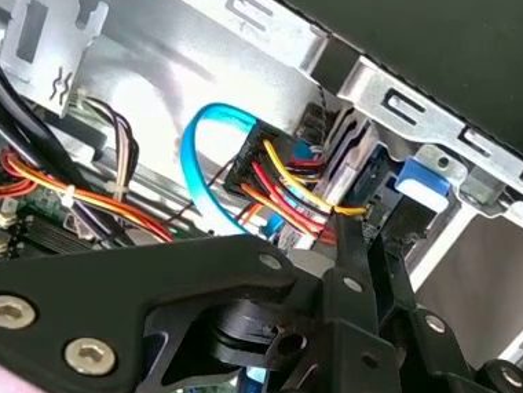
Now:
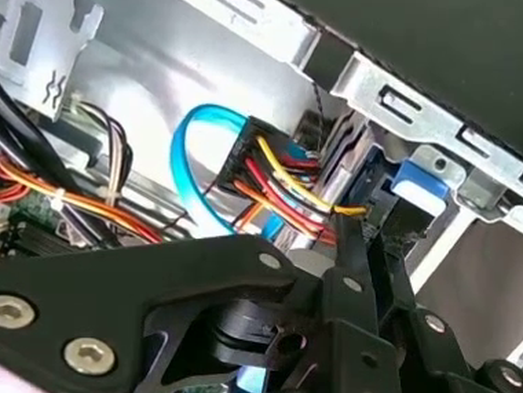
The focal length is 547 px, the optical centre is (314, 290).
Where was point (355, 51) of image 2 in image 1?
[361, 56]
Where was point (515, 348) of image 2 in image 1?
[515, 337]
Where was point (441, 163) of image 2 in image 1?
[444, 161]
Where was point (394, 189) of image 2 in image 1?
[398, 187]
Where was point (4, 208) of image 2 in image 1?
[12, 202]
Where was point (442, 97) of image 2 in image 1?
[445, 100]
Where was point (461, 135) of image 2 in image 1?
[463, 136]
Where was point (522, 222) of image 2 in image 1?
[522, 217]
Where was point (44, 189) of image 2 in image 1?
[52, 185]
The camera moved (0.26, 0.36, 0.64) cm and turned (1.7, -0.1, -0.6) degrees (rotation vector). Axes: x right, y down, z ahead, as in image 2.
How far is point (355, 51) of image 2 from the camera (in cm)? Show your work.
Match in image 1: (361, 56)
Lens distortion: small
Without the rotation = (361, 56) rotated by (-1.7, 0.1, 0.6) degrees = (364, 75)
Shift in y = 75 - 51 = 24 px
Pixels from centre = 75 - 290 = -215 px
Depth = (focal length * move down - pixels from centre * move ahead) / shift = (547 * 0.36 - (-215) * 0.64) / 24 = (196.92 - (-137.6)) / 24 = 334.52 / 24 = 13.9 cm
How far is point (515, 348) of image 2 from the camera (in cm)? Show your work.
Match in image 1: (515, 337)
Lens distortion: small
Without the rotation = (515, 337) rotated by (-1.7, 0.1, 0.6) degrees = (516, 356)
Shift in y = 356 - 348 = 8 px, too small to triangulate
Depth by eye: about 17.9 cm
